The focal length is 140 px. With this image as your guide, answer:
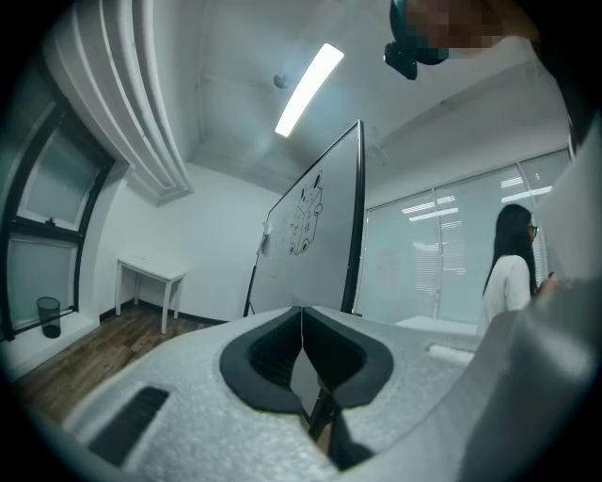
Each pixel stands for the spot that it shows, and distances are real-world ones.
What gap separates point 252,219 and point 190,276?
1405mm

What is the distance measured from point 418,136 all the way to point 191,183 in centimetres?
372.6

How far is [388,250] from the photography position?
1826mm

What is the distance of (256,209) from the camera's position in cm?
249.0

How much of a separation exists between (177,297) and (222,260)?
976mm

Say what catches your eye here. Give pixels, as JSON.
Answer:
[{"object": "whiteboard", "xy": [315, 235]}]

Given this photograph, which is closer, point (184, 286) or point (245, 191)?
point (184, 286)

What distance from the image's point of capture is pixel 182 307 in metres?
1.767

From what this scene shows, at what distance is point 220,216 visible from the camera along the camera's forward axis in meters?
2.200

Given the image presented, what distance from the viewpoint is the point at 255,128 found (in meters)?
2.166

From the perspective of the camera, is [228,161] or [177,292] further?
[228,161]

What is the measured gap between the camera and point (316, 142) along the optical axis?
7.899 ft

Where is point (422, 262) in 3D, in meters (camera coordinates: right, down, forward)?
(1.463, 0.276, 1.388)

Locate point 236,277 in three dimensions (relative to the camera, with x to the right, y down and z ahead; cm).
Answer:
(-107.1, 63.5, 221.1)

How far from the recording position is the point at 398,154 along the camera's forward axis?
6.400 feet

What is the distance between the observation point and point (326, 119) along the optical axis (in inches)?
74.03

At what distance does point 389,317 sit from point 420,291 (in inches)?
20.46

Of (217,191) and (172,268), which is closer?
(172,268)
